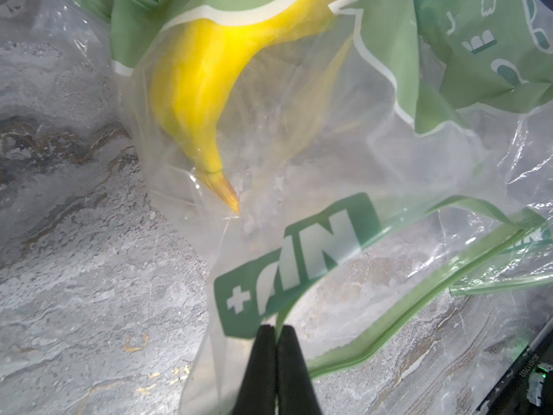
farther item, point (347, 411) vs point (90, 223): Point (347, 411)
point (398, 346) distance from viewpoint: 271 mm
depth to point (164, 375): 187 mm
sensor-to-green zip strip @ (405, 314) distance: 268 mm
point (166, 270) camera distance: 189 mm
